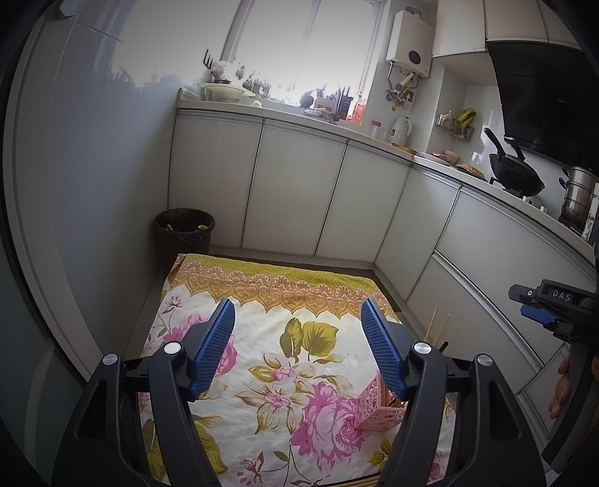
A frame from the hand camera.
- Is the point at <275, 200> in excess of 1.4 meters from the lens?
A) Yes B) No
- B
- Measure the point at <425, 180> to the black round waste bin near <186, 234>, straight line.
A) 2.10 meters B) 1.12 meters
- B
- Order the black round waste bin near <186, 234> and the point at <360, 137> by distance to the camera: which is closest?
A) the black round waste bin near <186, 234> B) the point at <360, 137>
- A
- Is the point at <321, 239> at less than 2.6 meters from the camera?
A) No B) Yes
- B
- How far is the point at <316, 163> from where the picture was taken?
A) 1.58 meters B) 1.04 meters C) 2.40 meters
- B
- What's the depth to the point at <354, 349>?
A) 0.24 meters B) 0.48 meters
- B
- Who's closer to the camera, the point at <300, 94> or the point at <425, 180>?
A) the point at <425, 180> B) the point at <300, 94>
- A
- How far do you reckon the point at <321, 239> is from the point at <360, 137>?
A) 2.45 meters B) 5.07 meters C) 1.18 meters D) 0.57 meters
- D
